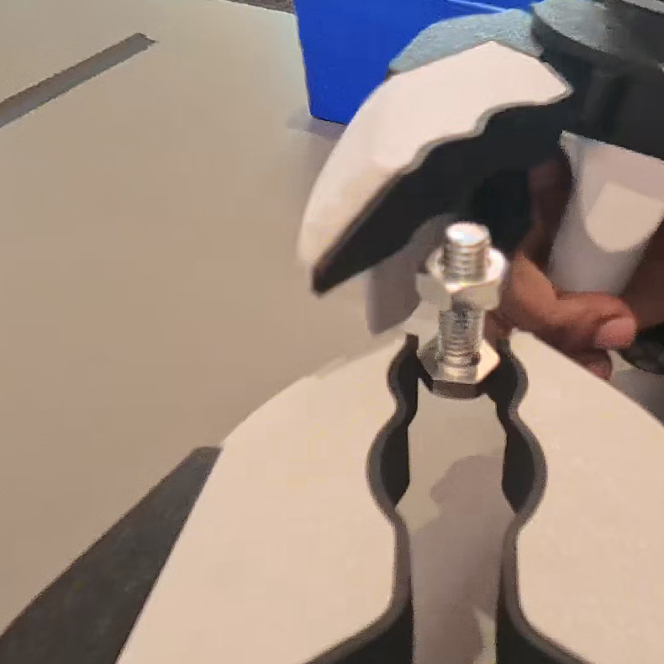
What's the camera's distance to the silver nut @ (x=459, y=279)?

Approx. 10.8 cm

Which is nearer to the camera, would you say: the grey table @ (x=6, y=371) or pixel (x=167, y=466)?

Pixel (x=167, y=466)

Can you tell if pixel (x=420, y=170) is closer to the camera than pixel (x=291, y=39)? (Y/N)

Y

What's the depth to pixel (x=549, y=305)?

Approx. 18.1 cm

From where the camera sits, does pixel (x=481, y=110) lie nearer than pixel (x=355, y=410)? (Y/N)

N

